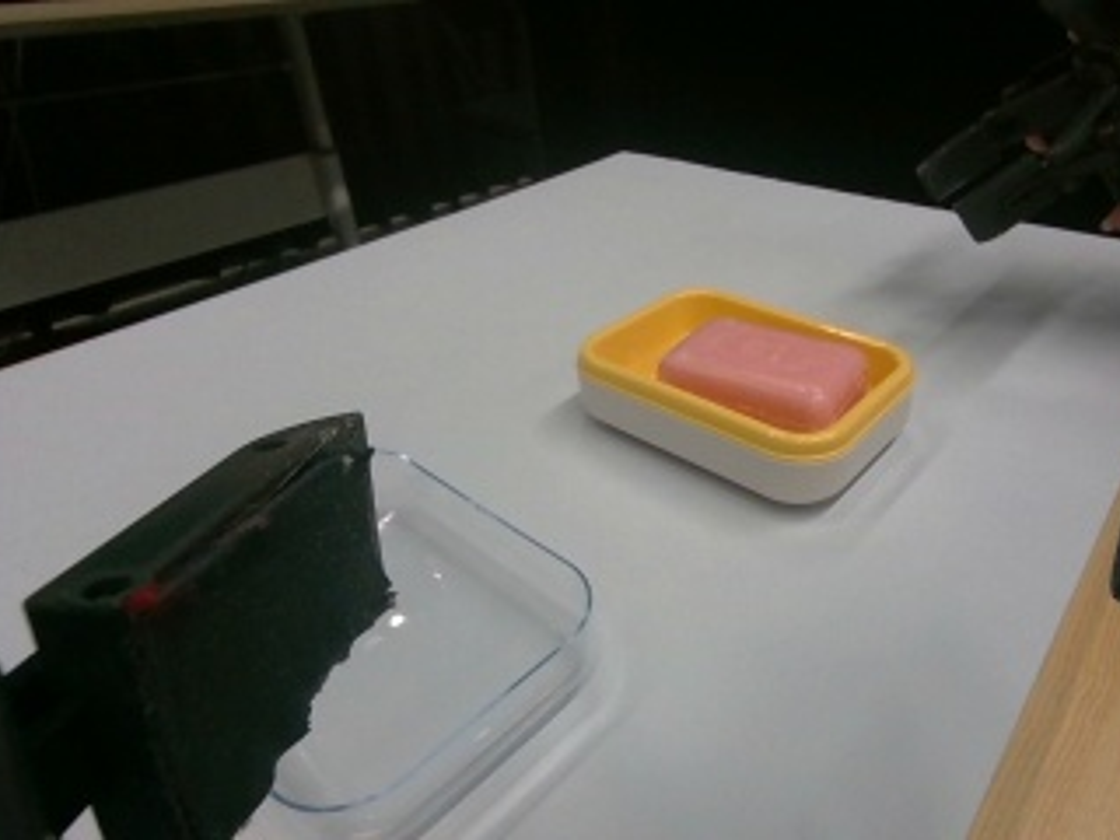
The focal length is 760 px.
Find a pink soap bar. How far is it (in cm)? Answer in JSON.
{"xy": [771, 372], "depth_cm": 30.1}
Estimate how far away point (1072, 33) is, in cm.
37.9
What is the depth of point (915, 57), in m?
0.854
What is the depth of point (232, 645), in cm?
6.3
